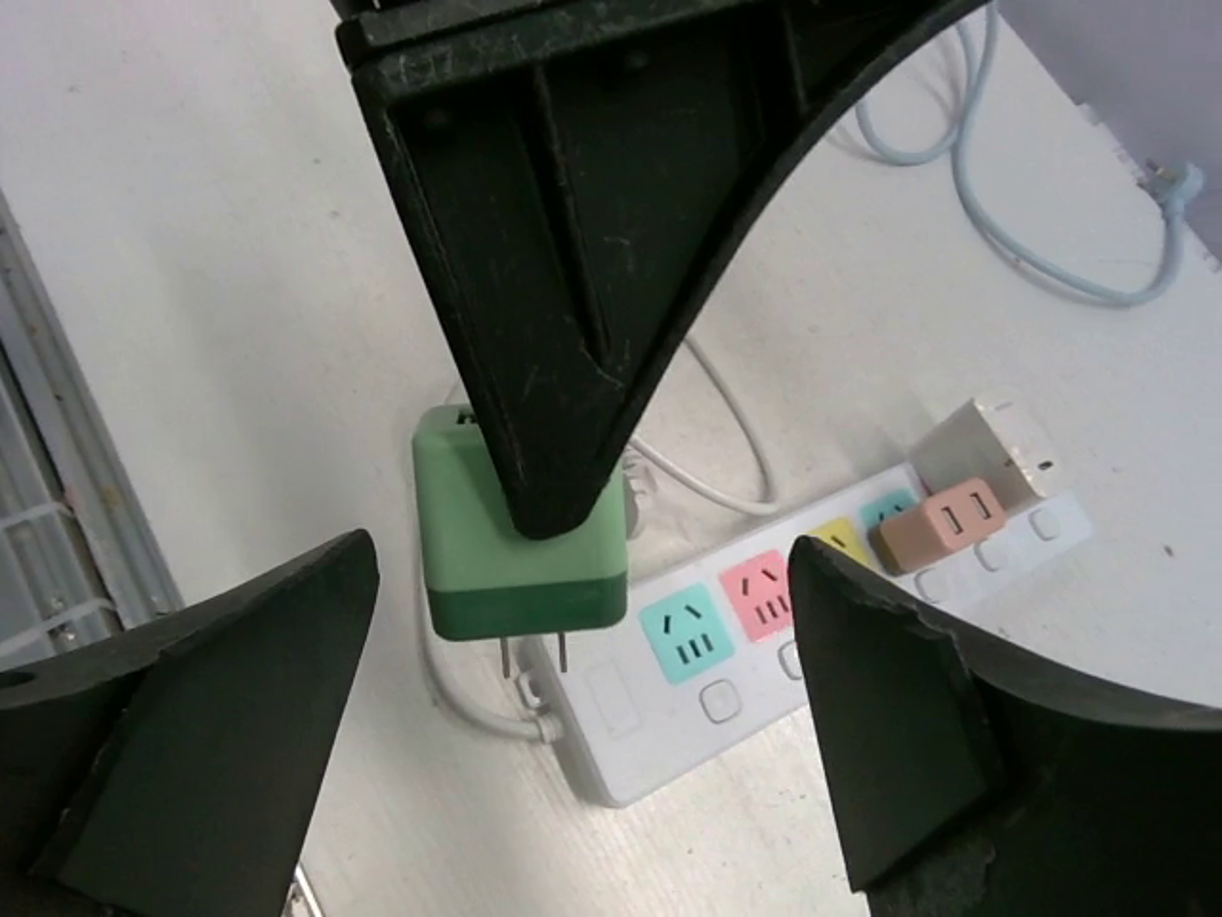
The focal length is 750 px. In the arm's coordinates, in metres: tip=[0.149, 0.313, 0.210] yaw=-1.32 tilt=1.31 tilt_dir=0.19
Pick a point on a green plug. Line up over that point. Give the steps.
Green plug: at (499, 583)
Going straight down, the gripper lands at: (580, 552)
Gap right in the image ≈ -0.015 m
Gap up in the image ≈ -0.006 m
Image right, in the arm's axes = (cos(yaw), sin(yaw)) = (cos(-1.32), sin(-1.32)) = (0.248, -0.969)
Image up, in the arm's axes = (-sin(yaw), cos(yaw)) = (0.969, 0.248)
Move = gap right × image right + gap up × image up = -0.015 × (0.248, -0.969) + (-0.006) × (0.969, 0.248) = (-0.010, 0.013) m
Goal = tip + move = (0.149, 0.313) + (-0.010, 0.013) = (0.139, 0.326) m
Length of the move = √((-0.010)² + 0.013²) = 0.016 m
Already lined up (within 0.02 m)? 0.016 < 0.02, so yes
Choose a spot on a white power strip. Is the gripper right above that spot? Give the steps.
White power strip: at (663, 688)
Going straight down, the gripper lands at: (580, 552)
Gap right in the image ≈ 0.069 m
Gap up in the image ≈ -0.002 m
Image right, in the arm's axes = (cos(yaw), sin(yaw)) = (cos(-1.32), sin(-1.32)) = (0.248, -0.969)
Image up, in the arm's axes = (-sin(yaw), cos(yaw)) = (0.969, 0.248)
Move = gap right × image right + gap up × image up = 0.069 × (0.248, -0.969) + (-0.002) × (0.969, 0.248) = (0.015, -0.067) m
Goal = tip + move = (0.149, 0.313) + (0.015, -0.067) = (0.164, 0.246) m
Length of the move = √(0.015² + (-0.067)²) = 0.069 m
Lined up (within 0.02 m)? 0.069 ≥ 0.02, so no
